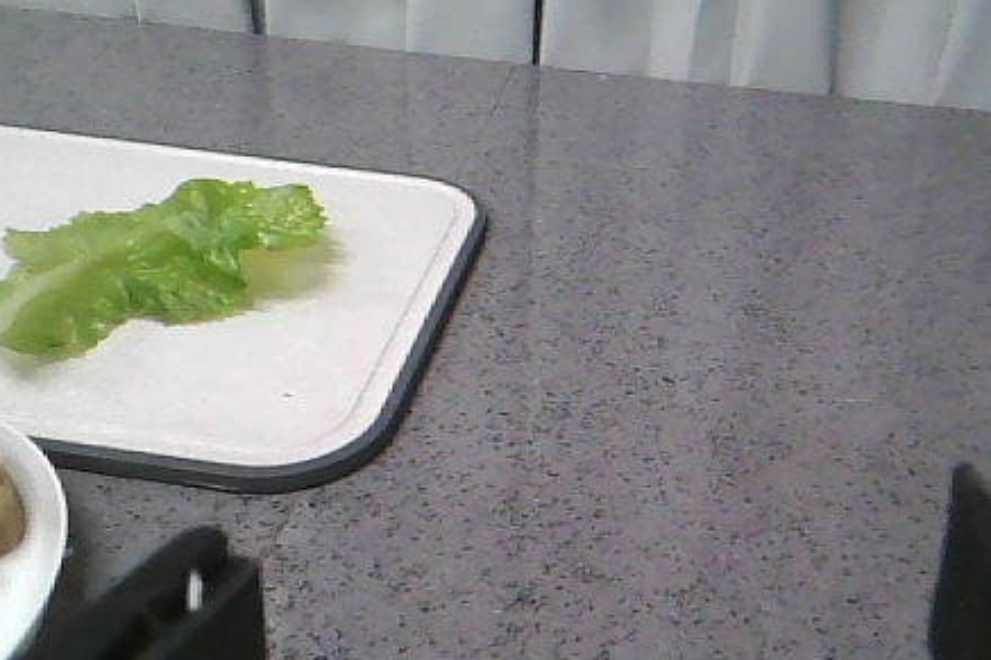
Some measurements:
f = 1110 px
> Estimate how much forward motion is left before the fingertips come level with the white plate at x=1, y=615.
6.7 in
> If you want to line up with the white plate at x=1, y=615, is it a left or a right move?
left
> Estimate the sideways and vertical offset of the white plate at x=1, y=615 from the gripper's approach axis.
left by 6.6 in, down by 5.0 in
